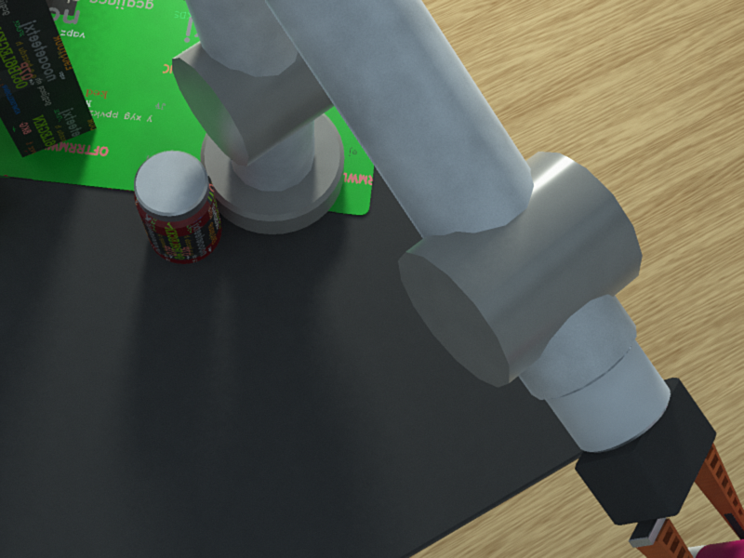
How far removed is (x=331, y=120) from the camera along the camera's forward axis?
97.9cm

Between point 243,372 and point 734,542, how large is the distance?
415 mm

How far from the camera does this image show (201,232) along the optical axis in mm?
873

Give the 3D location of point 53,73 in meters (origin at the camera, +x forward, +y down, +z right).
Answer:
(0.868, -0.170, -0.265)

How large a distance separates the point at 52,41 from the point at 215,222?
0.638 feet

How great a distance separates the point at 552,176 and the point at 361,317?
34.4 centimetres

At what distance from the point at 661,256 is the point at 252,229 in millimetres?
1072

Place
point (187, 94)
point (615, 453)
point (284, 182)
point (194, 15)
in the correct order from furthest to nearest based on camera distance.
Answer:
point (284, 182), point (187, 94), point (194, 15), point (615, 453)

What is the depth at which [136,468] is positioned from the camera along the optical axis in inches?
33.51

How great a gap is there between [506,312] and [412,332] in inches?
13.50

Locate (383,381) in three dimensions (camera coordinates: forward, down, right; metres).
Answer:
(0.887, 0.087, 0.010)

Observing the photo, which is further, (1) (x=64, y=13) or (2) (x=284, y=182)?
(1) (x=64, y=13)

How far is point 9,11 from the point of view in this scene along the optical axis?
0.782 meters

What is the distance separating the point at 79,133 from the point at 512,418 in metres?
0.468

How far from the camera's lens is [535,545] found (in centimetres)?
161.3

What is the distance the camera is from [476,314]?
1.863ft

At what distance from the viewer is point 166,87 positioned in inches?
38.77

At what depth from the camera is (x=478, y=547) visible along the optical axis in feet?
5.278

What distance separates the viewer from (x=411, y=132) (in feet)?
1.886

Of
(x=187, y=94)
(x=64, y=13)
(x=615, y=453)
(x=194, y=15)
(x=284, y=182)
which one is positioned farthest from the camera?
(x=64, y=13)

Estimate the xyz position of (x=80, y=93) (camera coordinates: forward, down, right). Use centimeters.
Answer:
(90.8, -16.1, -25.3)

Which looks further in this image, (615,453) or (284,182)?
(284,182)
